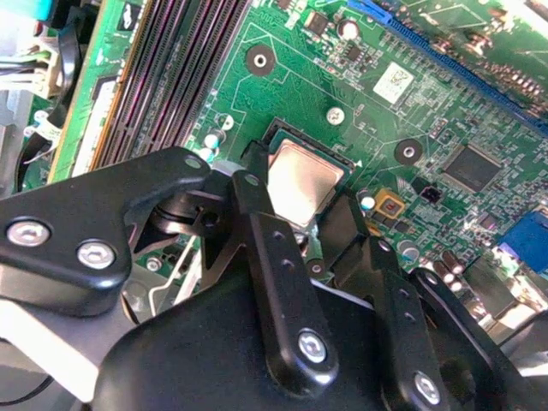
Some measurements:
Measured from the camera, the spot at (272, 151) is 147 mm away.
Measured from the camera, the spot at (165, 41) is 131 mm away.
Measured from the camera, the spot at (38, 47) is 118 mm away.
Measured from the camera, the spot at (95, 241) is 68 mm away.
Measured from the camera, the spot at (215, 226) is 108 mm away.
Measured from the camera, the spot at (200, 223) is 107 mm away.
